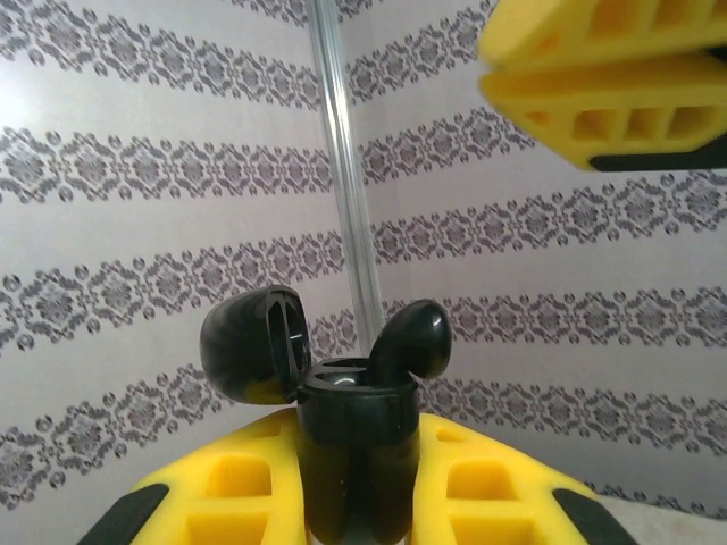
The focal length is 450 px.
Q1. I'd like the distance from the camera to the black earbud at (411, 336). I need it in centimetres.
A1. 7.9 centimetres.

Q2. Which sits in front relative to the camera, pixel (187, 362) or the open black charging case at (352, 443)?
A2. The open black charging case at (352, 443).

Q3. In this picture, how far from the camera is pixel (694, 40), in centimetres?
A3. 9.6 centimetres.

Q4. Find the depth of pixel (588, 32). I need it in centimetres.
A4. 9.9 centimetres.

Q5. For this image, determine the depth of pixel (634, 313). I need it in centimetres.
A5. 54.6 centimetres.

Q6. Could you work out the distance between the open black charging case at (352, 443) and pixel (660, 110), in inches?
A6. 4.4 inches.

